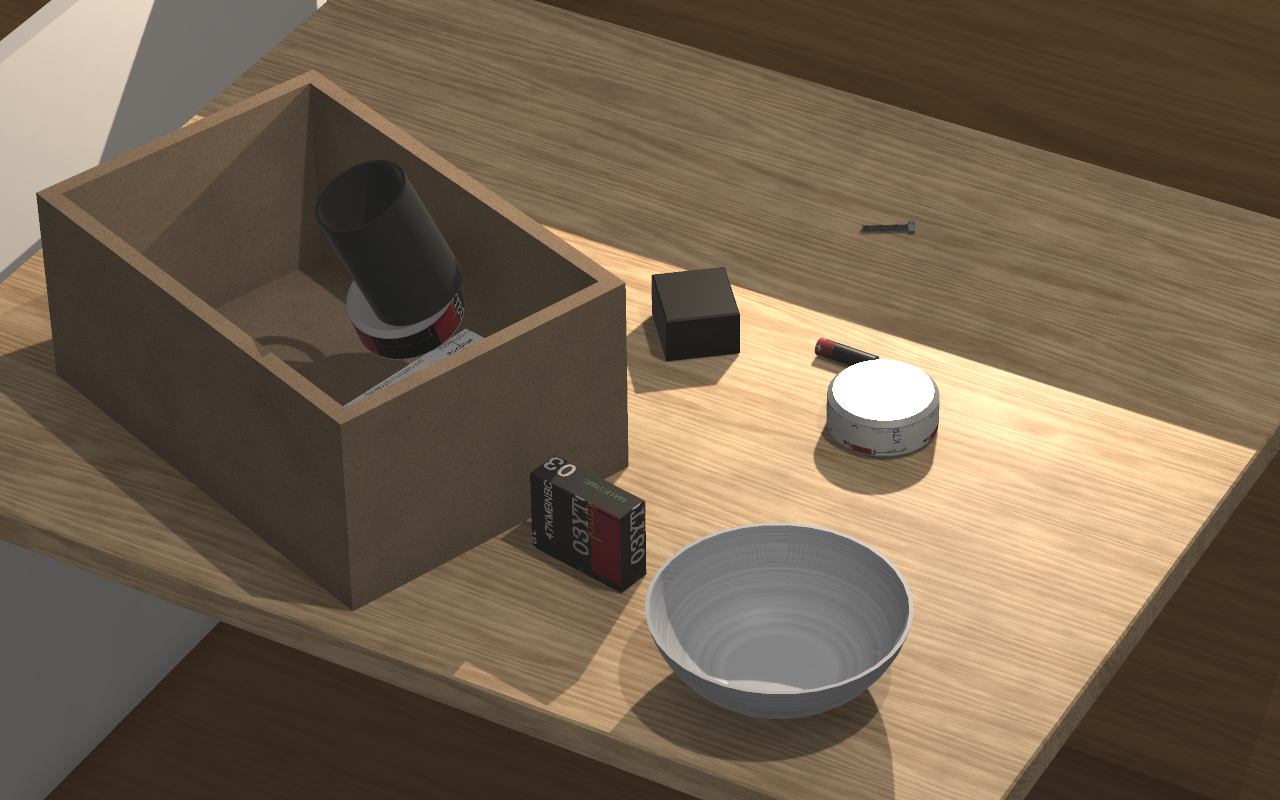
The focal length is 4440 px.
What's the camera depth reading for the block at pixel (695, 314) (feet)? No need to be exact. -> 11
What's the camera depth reading for the can at pixel (882, 408) (feet)? No need to be exact. -> 11
What's the camera depth reading for the bolt at pixel (891, 227) (feet)? No need to be exact. -> 12
